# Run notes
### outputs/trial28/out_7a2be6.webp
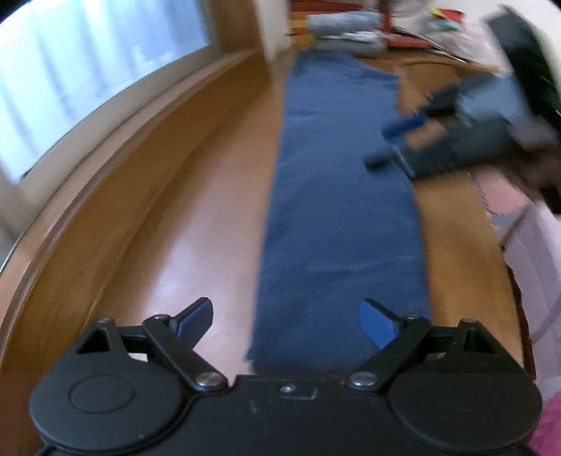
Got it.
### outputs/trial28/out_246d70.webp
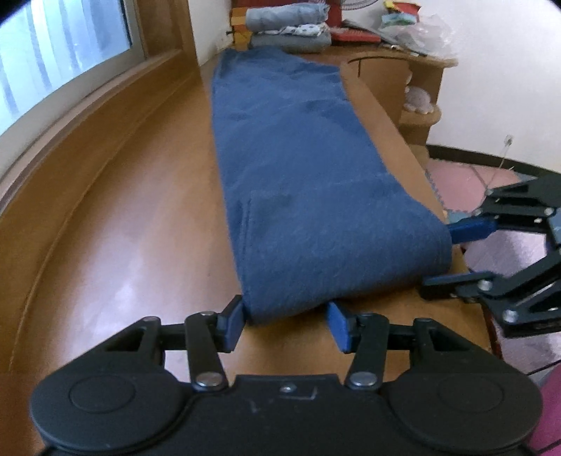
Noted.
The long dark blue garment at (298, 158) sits 258 mm from the camera.
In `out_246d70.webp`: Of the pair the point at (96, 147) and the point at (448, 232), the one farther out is the point at (96, 147).
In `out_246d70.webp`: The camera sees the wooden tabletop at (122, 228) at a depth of 228 mm.
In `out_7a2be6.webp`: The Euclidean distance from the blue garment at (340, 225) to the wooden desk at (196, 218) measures 169 mm.
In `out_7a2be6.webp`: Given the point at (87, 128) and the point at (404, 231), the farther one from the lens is the point at (87, 128).
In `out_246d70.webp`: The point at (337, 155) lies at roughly 257 mm from the camera.
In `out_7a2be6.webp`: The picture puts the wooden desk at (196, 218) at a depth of 303 mm.
